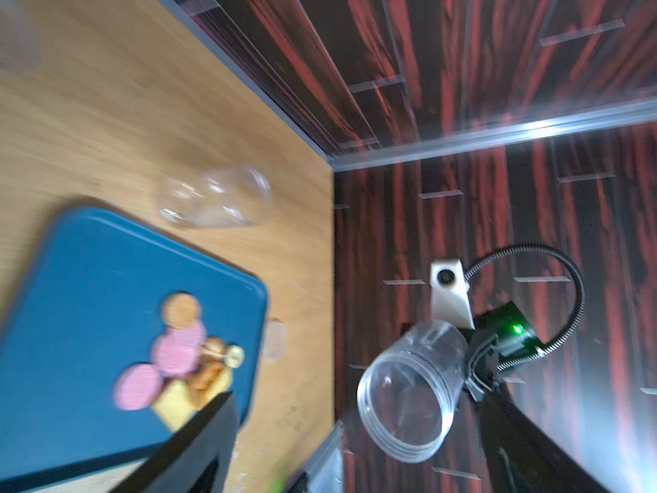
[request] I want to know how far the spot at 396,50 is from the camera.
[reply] about 0.453 m
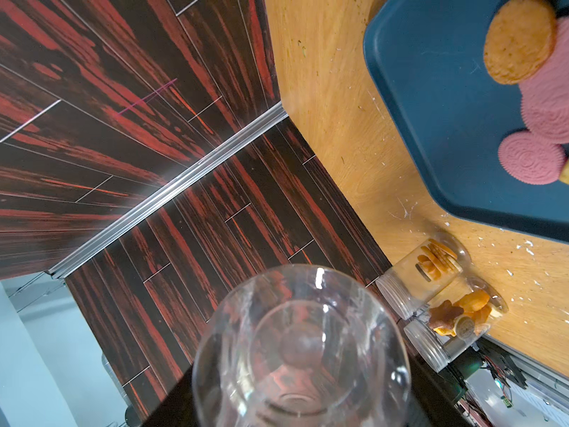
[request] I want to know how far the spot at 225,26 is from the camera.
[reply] about 0.472 m
